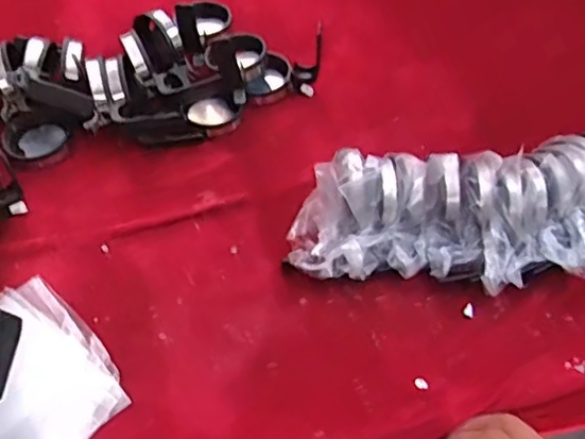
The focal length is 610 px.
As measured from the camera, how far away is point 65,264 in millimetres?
599

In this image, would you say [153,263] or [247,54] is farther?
[247,54]

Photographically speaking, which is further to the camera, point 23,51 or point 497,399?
point 23,51

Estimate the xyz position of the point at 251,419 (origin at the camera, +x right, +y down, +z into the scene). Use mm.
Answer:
(-35, 170, 508)

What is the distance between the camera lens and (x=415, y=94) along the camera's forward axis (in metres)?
0.709

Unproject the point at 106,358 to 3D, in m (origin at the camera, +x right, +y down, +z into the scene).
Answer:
(-0.163, 0.124, 0.537)

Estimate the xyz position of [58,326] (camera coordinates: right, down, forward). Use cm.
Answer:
(-21.1, 9.9, 55.7)

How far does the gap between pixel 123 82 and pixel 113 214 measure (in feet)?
0.455

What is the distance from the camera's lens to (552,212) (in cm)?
57.3

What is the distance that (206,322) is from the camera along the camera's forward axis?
1.841 feet

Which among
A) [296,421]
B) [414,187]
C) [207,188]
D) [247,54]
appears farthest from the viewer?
[247,54]

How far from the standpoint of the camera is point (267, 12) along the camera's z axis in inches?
31.88

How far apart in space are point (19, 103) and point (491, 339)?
0.536 metres

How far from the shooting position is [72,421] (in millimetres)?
505

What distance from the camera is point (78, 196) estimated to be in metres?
0.648

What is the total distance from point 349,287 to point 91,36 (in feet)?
1.544

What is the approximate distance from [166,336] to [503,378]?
0.303 meters

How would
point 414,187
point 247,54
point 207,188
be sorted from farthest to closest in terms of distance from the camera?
point 247,54 → point 207,188 → point 414,187

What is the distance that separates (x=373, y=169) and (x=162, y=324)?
0.239 m

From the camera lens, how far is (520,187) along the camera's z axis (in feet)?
1.844

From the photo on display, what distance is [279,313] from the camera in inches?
22.32

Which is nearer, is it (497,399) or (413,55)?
(497,399)

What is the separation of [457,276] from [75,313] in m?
0.355
